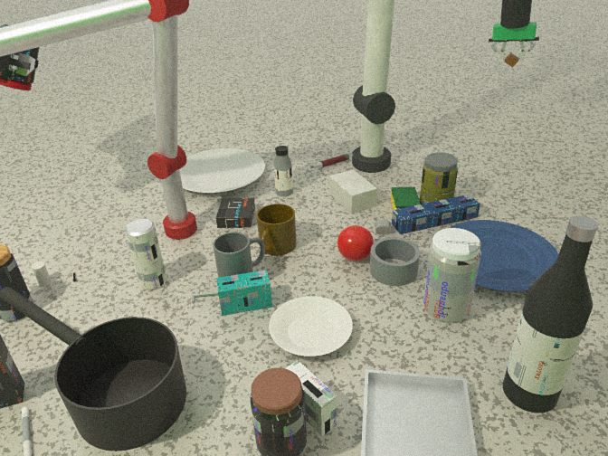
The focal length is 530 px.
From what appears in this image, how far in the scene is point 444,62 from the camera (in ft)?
6.802

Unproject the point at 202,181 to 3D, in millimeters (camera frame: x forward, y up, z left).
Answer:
(1347, 120, 262)

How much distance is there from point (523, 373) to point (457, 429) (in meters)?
0.120

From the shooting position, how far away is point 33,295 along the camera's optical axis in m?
1.004

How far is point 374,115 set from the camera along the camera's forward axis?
4.180 ft

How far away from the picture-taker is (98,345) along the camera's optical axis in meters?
0.808

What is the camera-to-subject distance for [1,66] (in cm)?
101.0

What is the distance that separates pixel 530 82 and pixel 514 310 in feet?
3.955

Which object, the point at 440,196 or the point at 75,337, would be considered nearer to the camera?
the point at 75,337

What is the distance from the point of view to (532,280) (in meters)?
0.979

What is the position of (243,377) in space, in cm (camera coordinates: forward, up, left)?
(82.6, -23.5, 9.5)

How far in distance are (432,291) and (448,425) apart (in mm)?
225

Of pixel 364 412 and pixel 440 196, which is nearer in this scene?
pixel 364 412

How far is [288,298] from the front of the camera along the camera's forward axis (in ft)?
3.201

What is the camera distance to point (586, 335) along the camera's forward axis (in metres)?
0.879
